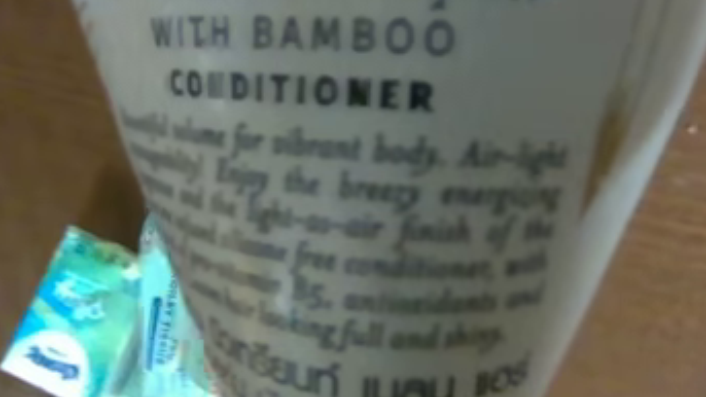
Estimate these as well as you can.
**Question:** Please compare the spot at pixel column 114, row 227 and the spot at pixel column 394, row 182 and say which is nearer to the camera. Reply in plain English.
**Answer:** The spot at pixel column 394, row 182 is nearer.

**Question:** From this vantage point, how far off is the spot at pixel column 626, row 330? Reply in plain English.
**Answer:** It's 0.267 m away.

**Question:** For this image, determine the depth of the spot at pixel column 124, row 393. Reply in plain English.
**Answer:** Close to 0.300 m.

